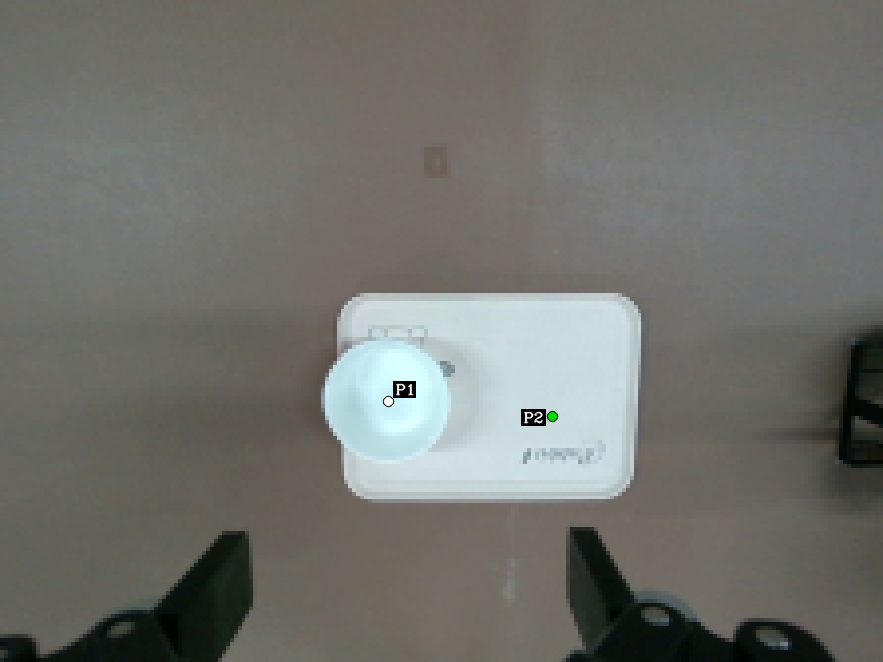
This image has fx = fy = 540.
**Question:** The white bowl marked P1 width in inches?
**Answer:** 4.7 inches

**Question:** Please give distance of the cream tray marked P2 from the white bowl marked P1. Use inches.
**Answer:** 6.8 inches

